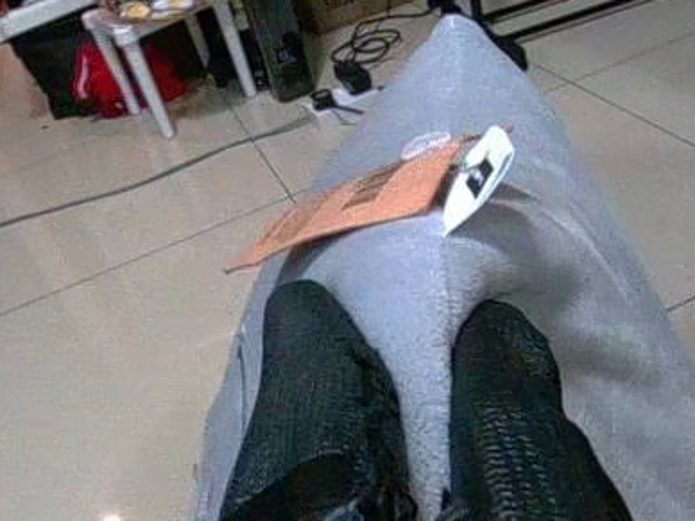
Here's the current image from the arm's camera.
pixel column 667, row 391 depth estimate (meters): 0.131
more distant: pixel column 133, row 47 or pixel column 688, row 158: pixel column 133, row 47
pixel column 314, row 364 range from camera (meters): 0.071
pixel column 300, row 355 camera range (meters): 0.073
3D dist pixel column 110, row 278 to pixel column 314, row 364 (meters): 1.153
